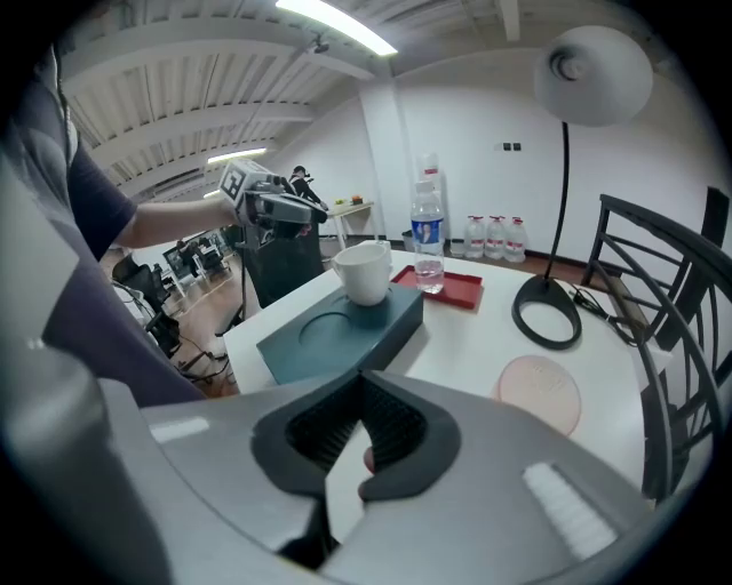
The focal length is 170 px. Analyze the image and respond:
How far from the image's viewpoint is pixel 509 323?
25.3 cm

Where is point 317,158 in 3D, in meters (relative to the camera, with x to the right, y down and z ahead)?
(-0.952, -2.647, 3.000)

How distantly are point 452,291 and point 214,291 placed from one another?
430.7cm

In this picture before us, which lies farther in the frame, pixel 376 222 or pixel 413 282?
pixel 376 222

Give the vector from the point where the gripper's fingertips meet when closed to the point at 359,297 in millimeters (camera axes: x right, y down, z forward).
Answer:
(1, -37, 150)

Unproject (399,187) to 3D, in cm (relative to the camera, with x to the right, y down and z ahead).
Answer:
(54.1, -149.2, 236.3)

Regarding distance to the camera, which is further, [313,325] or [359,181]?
[359,181]

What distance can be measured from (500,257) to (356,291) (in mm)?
2433

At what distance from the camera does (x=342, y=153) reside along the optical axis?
8.741ft

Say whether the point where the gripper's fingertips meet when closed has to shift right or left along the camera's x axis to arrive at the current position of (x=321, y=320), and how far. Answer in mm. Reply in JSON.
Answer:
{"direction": "left", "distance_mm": 59}

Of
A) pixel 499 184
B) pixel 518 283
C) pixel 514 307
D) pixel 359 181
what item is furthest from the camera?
pixel 359 181

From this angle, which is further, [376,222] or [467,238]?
[376,222]

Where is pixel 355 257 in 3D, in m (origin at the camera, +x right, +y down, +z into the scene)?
(-0.015, -0.050, 0.290)

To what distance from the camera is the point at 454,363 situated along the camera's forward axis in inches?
8.84

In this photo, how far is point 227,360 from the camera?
1354 millimetres

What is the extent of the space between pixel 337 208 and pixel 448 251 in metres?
1.960

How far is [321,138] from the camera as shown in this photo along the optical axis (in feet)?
8.823

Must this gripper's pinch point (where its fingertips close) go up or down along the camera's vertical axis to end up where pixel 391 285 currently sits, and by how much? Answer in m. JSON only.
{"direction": "up", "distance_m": 0.056}

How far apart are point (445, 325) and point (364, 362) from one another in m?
0.178

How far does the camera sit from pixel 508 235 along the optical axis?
67.07 inches

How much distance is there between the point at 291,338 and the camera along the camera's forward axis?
239 mm

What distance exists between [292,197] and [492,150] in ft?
7.991

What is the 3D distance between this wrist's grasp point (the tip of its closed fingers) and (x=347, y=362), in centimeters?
8.9

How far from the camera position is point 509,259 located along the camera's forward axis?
1783mm

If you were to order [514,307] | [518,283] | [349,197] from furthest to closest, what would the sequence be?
[349,197] → [518,283] → [514,307]

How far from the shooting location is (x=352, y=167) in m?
2.722

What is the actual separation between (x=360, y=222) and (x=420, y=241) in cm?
330.5
